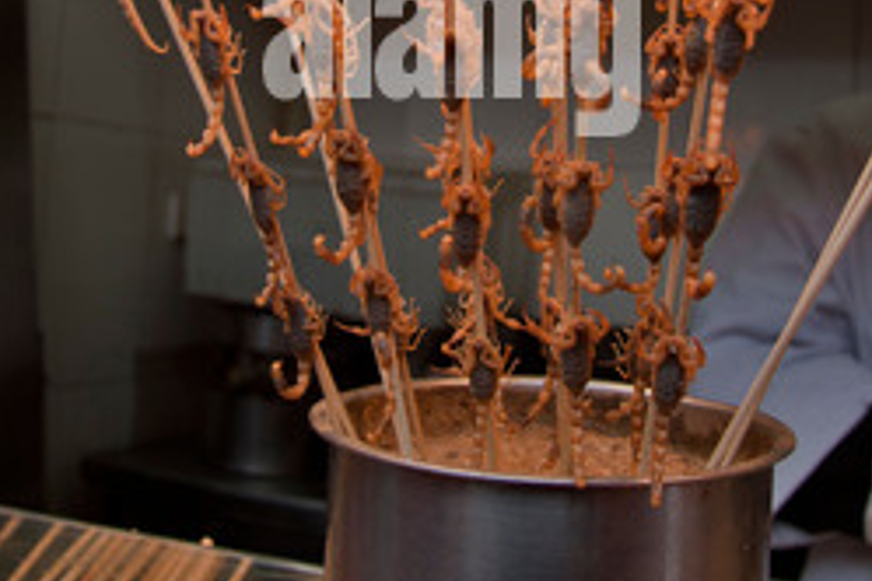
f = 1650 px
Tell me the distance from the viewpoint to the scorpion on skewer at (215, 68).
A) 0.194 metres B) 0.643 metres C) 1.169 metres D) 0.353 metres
B
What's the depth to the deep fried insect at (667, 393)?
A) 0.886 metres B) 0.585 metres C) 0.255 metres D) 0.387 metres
B
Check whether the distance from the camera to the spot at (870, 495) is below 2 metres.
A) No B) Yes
B
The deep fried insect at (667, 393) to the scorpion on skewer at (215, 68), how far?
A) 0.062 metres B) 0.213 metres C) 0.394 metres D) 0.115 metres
B
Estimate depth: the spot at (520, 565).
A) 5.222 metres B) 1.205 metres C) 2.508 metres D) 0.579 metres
D
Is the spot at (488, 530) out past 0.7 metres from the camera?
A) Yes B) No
B
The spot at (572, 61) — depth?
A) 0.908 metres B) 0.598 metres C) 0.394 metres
B
